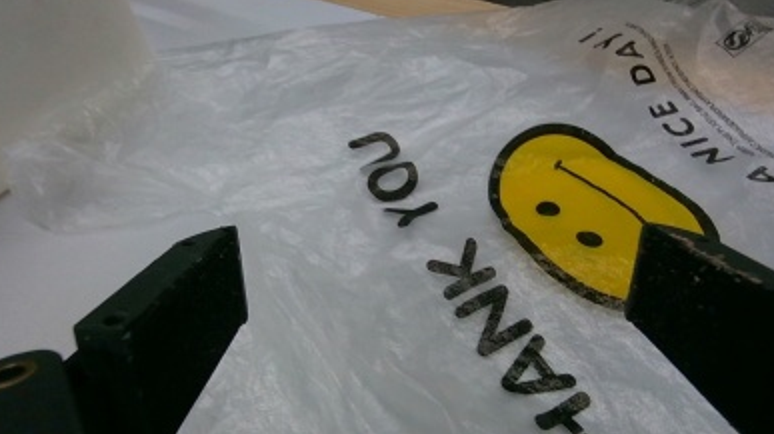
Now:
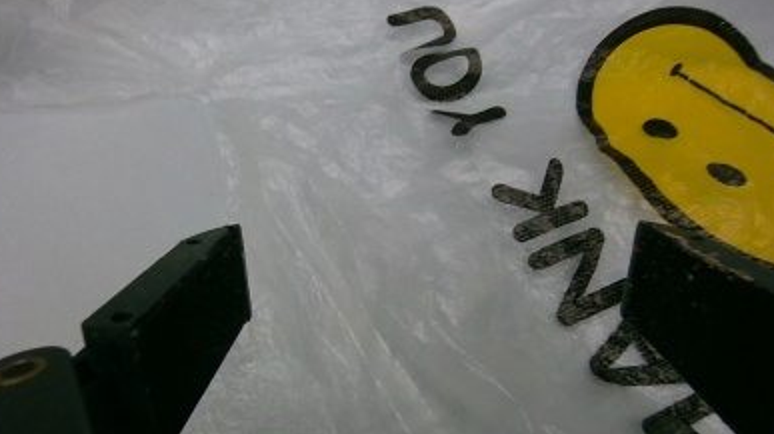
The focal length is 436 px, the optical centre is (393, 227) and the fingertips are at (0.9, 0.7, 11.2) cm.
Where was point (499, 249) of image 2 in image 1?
[433, 306]
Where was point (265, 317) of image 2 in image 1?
[271, 368]
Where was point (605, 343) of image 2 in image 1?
[511, 365]
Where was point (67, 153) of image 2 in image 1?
[118, 262]
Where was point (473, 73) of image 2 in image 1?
[411, 179]
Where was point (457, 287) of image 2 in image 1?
[403, 334]
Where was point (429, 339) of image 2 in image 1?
[384, 370]
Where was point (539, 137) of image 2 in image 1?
[461, 222]
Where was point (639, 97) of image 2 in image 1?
[532, 186]
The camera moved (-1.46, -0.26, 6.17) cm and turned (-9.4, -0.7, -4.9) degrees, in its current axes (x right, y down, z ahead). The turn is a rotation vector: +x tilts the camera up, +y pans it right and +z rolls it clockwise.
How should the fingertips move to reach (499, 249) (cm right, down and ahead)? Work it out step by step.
Same point in image 1: (433, 306)
Lens distortion: small
With the camera's turn undone = (433, 306) rotated by (9.4, 0.7, 4.9) degrees = (434, 237)
Shift in x = 434 - 499 = -65 px
Pixels from centre = 434 - 393 = 41 px
Depth = (focal length × move right - pixels from centre × move ahead) / shift = (436 × (-1.46) - 41 × 6.17) / (-65) = (-636.56 - 252.97) / (-65) = -889.53 / (-65) = 13.7 cm
Right of the camera = (x - centre x) × depth / focal length = (499 - 393) × 13.7 / 436 = 3.3 cm
Down from the camera = (y - centre y) × depth / focal length = (249 - 227) × 13.7 / 436 = 0.7 cm
From the fingertips = (right, down, depth) - fingertips = (3.3, 0.7, 13.7) - (0.9, 0.7, 11.2) = (2.4, 0.0, 2.5) cm
Would the fingertips close on that exact spot? no
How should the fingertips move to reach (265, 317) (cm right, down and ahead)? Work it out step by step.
Same point in image 1: (271, 368)
Lens distortion: small
With the camera's turn undone = (271, 368) rotated by (9.4, 0.7, 4.9) degrees = (273, 282)
Shift in y = 282 - 317 = -35 px
Pixels from centre = 282 - 227 = 55 px
Depth = (focal length × move down - pixels from centre × move ahead) / shift = (436 × (-0.26) - 55 × 6.17) / (-35) = (-113.36 - 339.35) / (-35) = -452.71 / (-35) = 12.9 cm
Right of the camera = (x - centre x) × depth / focal length = (265 - 393) × 12.9 / 436 = -3.8 cm
Down from the camera = (y - centre y) × depth / focal length = (317 - 227) × 12.9 / 436 = 2.7 cm
From the fingertips = (right, down, depth) - fingertips = (-3.8, 2.7, 12.9) - (0.9, 0.7, 11.2) = (-4.7, 2.0, 1.7) cm
Would the fingertips close on that exact spot? no
